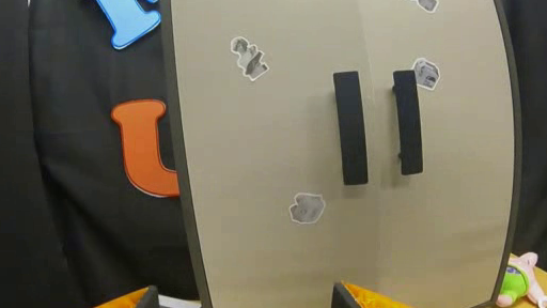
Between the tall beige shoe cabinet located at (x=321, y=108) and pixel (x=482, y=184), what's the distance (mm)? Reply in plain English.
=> Going straight from the tall beige shoe cabinet located at (x=321, y=108) to pixel (x=482, y=184) covers 238 mm.
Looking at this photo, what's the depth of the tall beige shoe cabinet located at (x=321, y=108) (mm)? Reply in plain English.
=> Seen from the camera, the tall beige shoe cabinet located at (x=321, y=108) lies at a depth of 359 mm.
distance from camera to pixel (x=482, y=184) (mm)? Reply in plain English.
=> The depth of pixel (x=482, y=184) is 375 mm.
